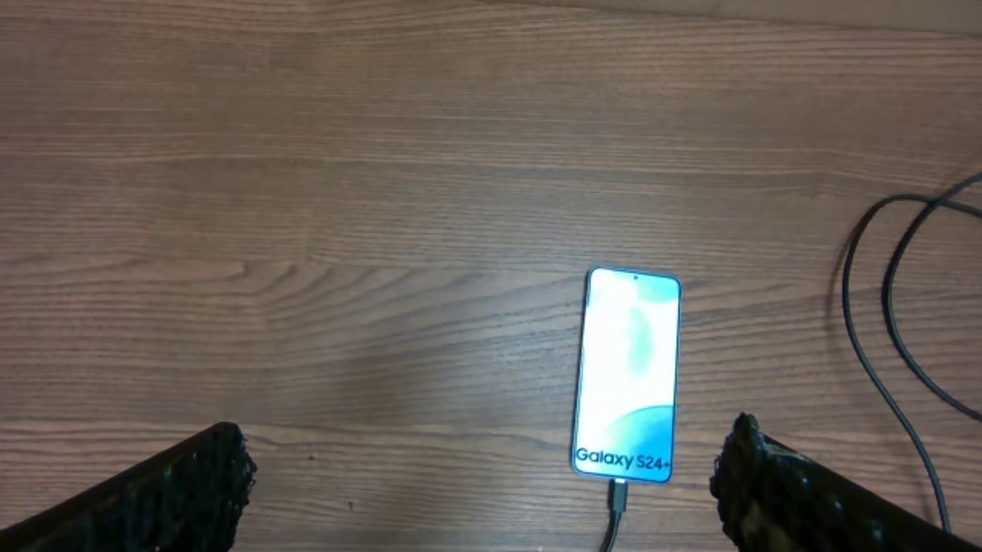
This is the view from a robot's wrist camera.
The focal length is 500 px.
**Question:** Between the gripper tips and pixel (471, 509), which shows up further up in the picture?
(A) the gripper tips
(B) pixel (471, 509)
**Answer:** (A)

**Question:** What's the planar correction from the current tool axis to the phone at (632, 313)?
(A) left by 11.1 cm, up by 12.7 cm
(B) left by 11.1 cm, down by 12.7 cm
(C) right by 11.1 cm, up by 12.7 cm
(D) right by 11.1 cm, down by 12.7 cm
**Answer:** (D)

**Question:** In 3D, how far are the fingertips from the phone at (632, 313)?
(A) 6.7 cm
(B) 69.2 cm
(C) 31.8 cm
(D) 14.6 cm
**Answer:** (C)

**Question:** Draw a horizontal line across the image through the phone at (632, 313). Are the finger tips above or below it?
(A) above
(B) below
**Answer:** (B)

